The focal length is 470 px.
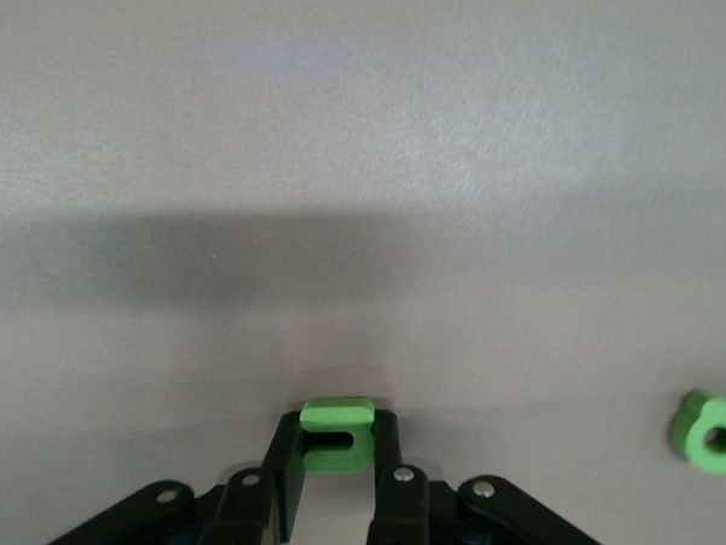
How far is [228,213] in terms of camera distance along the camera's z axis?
0.14 m

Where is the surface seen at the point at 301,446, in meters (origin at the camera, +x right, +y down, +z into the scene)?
(-0.020, 0.056, 0.149)

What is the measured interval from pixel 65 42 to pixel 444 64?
0.369ft

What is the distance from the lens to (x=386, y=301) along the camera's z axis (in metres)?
0.15

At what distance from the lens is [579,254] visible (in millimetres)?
150

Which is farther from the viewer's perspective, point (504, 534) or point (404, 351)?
point (404, 351)

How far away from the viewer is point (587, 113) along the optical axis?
0.468ft

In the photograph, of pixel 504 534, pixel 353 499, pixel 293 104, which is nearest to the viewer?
pixel 504 534

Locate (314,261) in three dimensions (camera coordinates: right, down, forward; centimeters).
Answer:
(-1.5, -0.3, 14.8)

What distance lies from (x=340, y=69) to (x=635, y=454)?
163 mm

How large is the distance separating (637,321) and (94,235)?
0.585 feet

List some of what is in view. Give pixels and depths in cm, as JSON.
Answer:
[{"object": "green letter", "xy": [335, 433], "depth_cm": 15.2}]

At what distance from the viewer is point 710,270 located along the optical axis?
0.496ft

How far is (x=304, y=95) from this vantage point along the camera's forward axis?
140 millimetres

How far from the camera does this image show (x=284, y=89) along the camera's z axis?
0.459 ft

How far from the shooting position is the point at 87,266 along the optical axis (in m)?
0.15

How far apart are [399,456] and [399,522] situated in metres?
0.04
